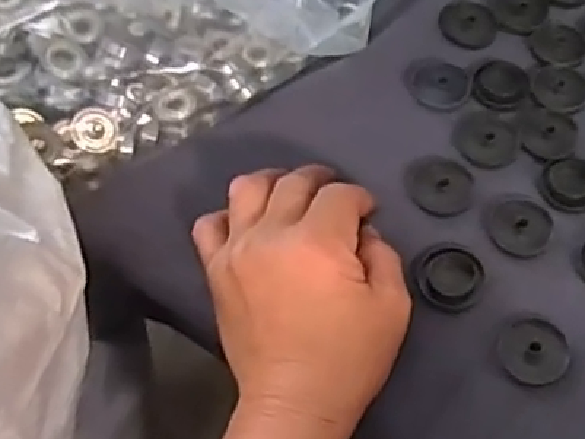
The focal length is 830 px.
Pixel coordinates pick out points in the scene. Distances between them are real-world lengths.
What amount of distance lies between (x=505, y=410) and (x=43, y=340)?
19.8 centimetres

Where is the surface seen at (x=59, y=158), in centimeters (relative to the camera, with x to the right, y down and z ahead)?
(-11.1, -3.0, 43.3)

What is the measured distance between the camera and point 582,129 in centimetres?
43.8

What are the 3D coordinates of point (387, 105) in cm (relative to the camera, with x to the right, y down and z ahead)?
(5.4, -6.4, 46.2)

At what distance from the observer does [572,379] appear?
367 mm

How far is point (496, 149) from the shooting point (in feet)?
1.434

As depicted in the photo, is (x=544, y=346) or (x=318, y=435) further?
(x=544, y=346)

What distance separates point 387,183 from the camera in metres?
0.432

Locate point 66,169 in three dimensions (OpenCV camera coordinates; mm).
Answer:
(-107, -24, 433)

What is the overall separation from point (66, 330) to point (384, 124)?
0.196 metres

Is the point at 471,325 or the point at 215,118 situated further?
the point at 215,118

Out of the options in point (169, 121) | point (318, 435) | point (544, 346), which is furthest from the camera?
point (169, 121)

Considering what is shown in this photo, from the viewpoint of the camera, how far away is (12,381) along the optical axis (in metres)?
0.326

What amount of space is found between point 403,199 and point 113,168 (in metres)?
0.148

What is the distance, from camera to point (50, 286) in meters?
0.349

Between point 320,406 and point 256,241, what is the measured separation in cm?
7.5

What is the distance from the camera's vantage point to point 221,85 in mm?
452

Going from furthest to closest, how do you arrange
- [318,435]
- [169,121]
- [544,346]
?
[169,121]
[544,346]
[318,435]

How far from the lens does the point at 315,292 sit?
0.347 metres

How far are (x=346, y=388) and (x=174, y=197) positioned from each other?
153 mm

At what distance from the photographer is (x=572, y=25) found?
48.0 centimetres

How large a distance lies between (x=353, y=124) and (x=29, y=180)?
16.5 cm
